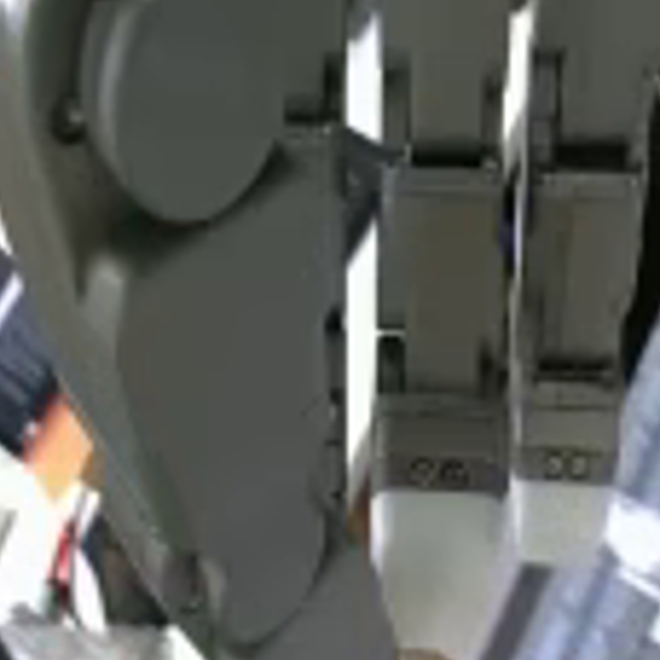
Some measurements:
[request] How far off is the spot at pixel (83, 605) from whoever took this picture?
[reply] about 839 mm
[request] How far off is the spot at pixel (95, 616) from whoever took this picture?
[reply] about 808 mm
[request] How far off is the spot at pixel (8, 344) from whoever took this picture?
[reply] about 884 mm
